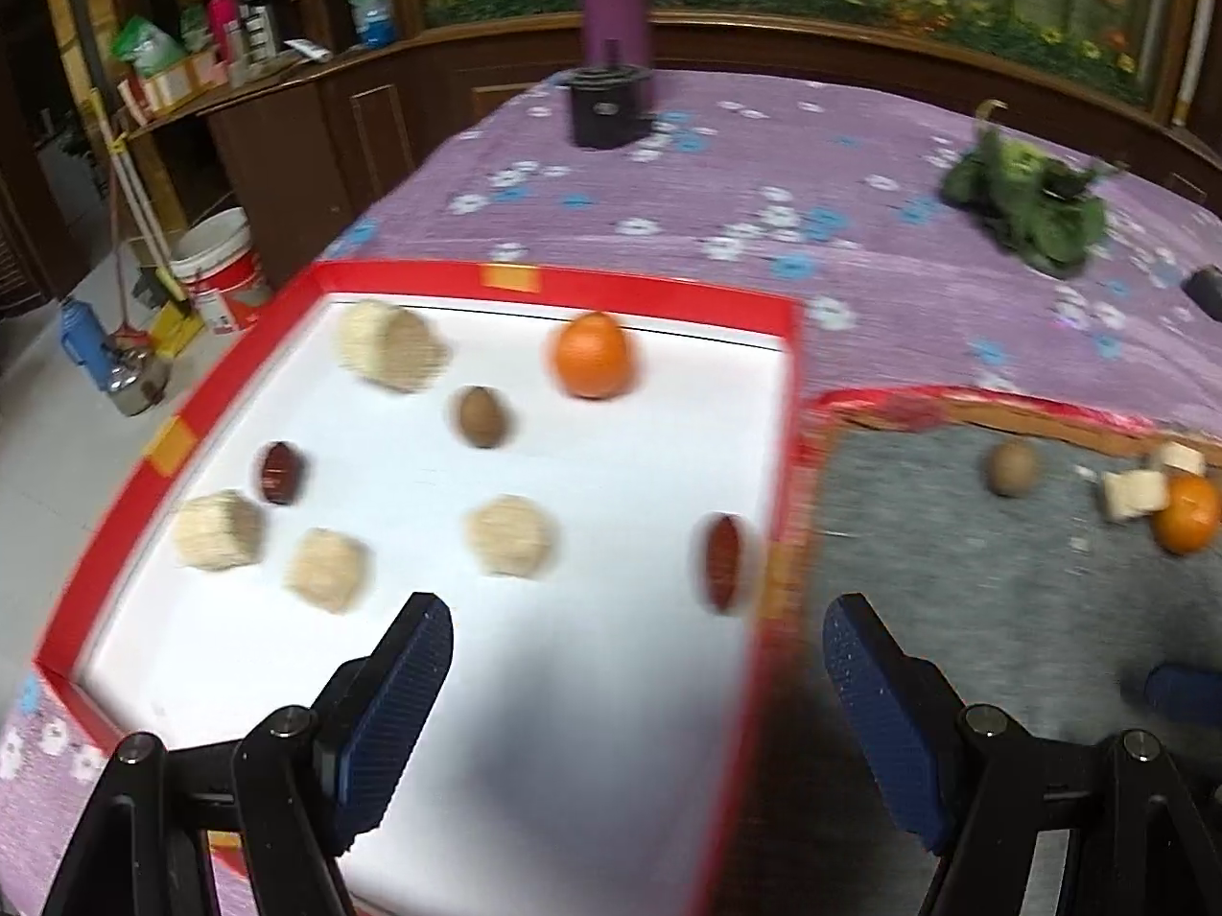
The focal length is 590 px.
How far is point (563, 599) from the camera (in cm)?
18.1
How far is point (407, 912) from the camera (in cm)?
11.6
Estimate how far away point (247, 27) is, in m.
1.039
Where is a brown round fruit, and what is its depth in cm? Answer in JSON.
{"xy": [481, 419], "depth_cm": 21.1}
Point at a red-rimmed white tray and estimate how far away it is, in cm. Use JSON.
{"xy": [540, 865], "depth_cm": 12.8}
